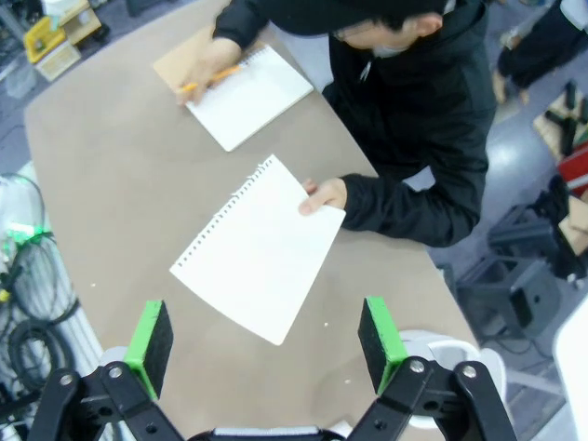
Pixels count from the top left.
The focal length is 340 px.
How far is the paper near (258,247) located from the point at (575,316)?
29.3 inches
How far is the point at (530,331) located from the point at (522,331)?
1.6 inches
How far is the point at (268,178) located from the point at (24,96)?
80.9 inches
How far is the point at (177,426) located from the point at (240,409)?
5.0 inches
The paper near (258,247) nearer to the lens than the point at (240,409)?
Yes
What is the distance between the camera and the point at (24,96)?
58.7 inches
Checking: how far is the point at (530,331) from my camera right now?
40.4 inches
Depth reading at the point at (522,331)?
40.6 inches
